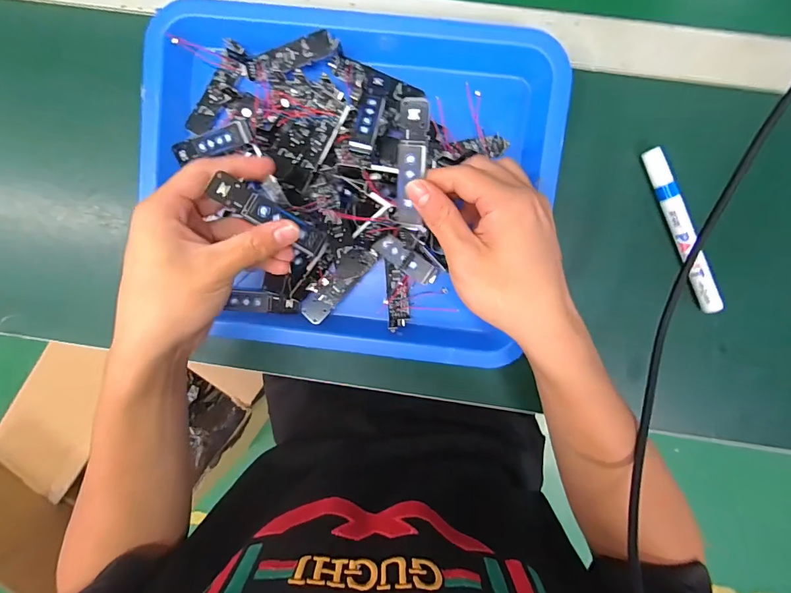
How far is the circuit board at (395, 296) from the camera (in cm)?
35.7
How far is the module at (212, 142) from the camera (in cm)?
33.5
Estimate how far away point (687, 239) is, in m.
0.333
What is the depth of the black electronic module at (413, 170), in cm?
26.7
